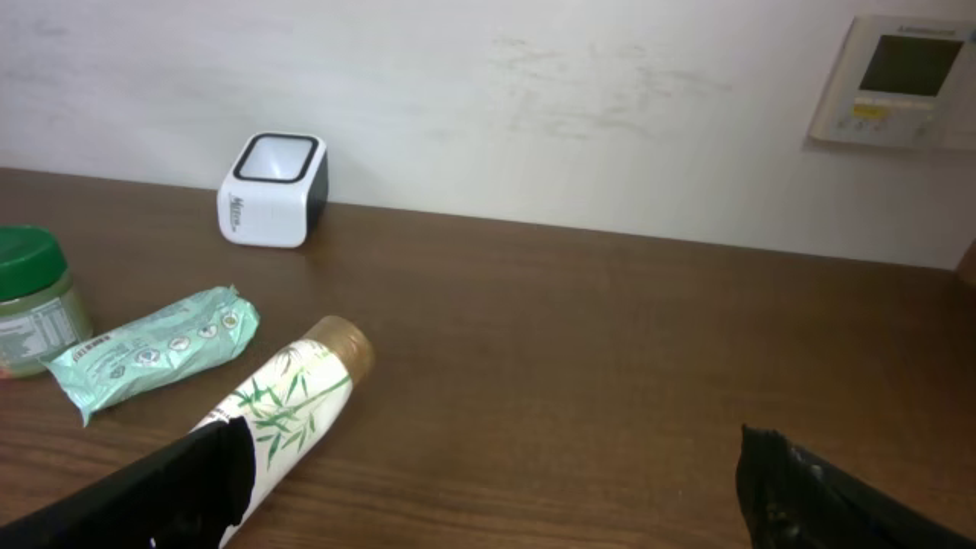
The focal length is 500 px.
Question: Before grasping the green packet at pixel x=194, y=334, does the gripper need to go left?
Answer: yes

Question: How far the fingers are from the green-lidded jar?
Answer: 36.5 centimetres

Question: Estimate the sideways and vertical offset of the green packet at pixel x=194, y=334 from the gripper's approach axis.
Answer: 19.7 centimetres to the left and 10.5 centimetres down

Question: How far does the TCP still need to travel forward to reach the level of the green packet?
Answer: 21.3 centimetres

